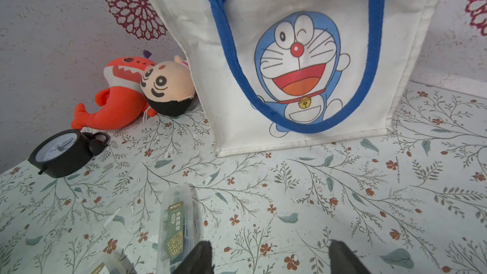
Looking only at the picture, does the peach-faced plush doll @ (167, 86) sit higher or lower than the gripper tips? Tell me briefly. In the picture, the peach-faced plush doll @ (167, 86) appears higher than the gripper tips.
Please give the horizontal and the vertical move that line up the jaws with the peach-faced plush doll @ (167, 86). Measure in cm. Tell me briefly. 21.3 centimetres left and 0.7 centimetres up, roughly.
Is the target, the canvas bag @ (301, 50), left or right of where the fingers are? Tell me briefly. Right!
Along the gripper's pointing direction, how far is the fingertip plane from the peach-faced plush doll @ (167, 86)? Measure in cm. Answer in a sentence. I'd say 33.7 centimetres.
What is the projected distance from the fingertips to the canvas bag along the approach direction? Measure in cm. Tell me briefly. About 21.2 centimetres, forward only.
